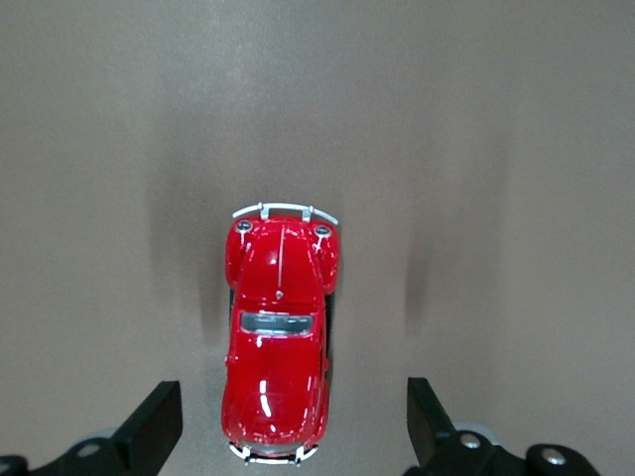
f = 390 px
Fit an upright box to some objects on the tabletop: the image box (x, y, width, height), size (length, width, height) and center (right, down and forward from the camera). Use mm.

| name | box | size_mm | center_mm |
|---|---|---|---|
| red toy car | [221, 203, 118, 262] | [105, 42, 36] | [-15, 40, 157] |

